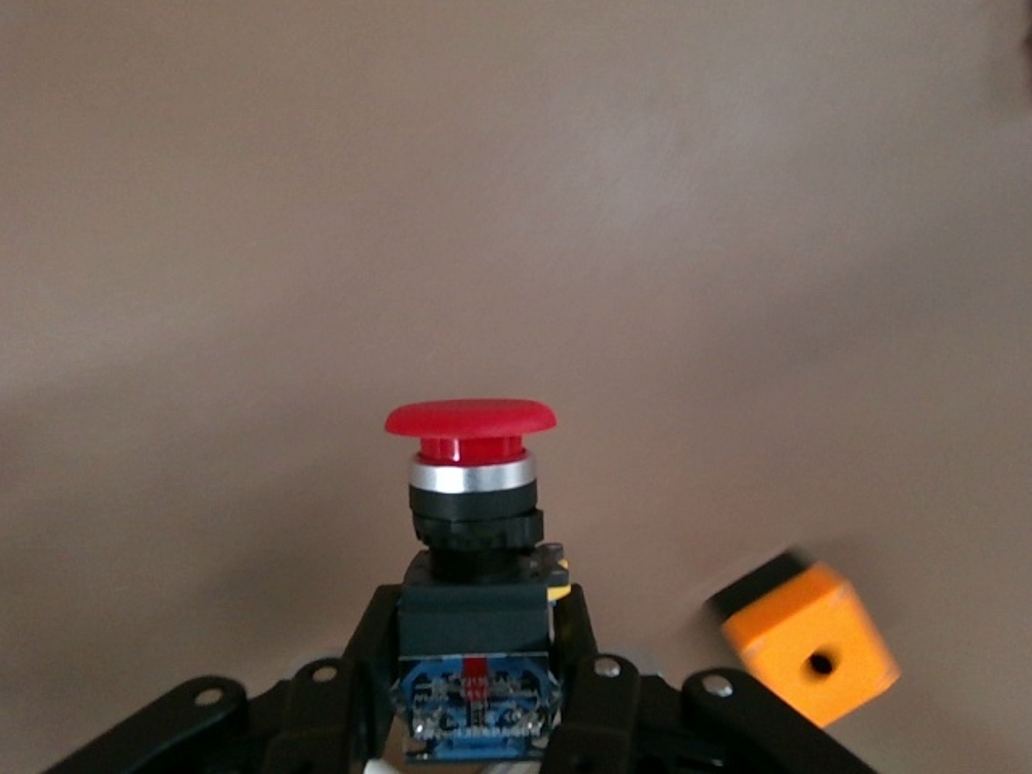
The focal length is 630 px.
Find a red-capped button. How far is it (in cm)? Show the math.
Location: (478, 431)
Edges: (391, 432), (529, 432)
Size in pixels = 529 - 391 = 138 px
True size ≈ 3.1 cm
Distance = focal length * true size / size in pixels = 630 * 3.1 / 138 = 14.2 cm
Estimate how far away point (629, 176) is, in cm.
39.6
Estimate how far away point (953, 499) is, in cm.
44.2
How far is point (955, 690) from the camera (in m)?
0.463
